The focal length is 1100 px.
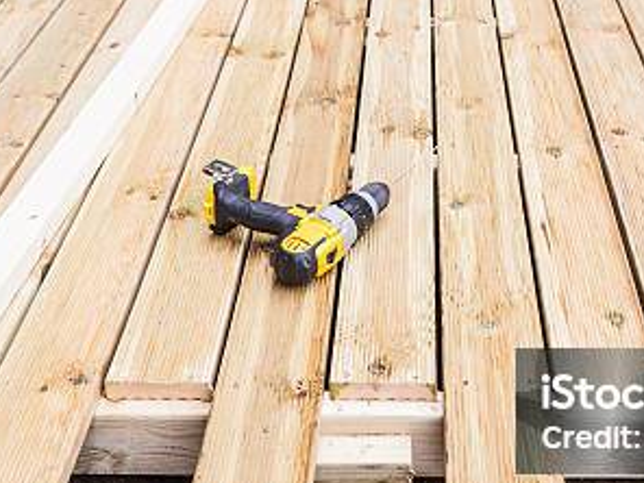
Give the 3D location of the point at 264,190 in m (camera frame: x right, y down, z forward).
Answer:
(-0.11, -0.10, 2.17)

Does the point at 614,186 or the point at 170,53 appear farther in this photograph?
the point at 170,53

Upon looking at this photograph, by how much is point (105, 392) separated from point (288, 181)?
0.66m

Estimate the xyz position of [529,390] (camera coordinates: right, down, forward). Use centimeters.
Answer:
(31, 22, 164)

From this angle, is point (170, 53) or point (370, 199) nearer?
point (370, 199)

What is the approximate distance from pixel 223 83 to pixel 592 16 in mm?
987

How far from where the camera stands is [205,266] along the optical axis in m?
1.95

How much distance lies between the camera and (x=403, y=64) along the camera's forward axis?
8.68 ft

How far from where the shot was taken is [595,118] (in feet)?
7.73

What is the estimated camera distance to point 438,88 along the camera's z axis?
2524mm

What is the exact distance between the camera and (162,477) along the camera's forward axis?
1737 millimetres

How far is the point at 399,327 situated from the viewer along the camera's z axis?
5.83 feet

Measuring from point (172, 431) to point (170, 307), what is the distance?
257mm

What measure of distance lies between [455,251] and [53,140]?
94 centimetres

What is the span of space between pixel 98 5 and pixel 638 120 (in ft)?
4.95

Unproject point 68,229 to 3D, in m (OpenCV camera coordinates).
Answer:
(-0.47, -0.02, 2.08)

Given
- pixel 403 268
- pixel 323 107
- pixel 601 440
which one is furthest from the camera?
pixel 323 107

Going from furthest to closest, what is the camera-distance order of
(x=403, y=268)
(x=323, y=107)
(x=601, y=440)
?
(x=323, y=107) → (x=403, y=268) → (x=601, y=440)

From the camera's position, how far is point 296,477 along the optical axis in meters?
1.53

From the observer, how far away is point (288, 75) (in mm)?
2603

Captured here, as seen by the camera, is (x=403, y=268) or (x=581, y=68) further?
(x=581, y=68)

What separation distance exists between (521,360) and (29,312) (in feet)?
2.67

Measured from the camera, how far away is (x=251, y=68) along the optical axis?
8.67 feet
